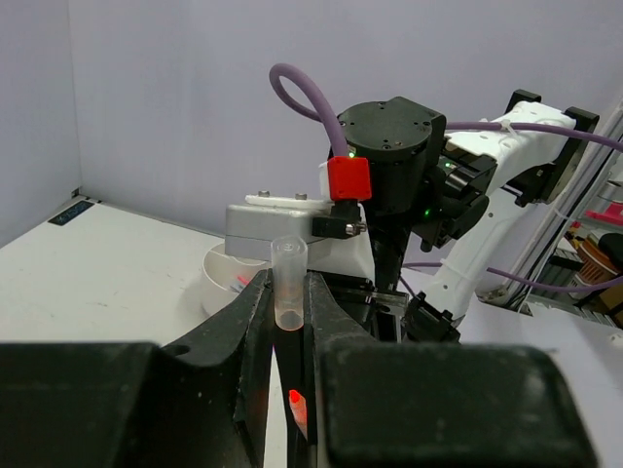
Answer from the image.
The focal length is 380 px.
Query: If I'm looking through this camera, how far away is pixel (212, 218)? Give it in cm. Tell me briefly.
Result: The distance from the camera to pixel (212, 218) is 90.5 centimeters.
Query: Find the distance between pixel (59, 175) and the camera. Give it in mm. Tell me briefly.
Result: From where the picture was taken, pixel (59, 175) is about 831 millimeters away.
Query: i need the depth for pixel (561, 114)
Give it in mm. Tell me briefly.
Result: The range from the camera to pixel (561, 114) is 404 millimeters.
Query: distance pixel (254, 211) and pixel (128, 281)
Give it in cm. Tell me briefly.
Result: In the real scene, pixel (254, 211) and pixel (128, 281) are separated by 60.1 centimeters, point to point.
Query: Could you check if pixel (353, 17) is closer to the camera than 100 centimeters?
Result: Yes
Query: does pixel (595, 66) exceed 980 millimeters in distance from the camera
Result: No
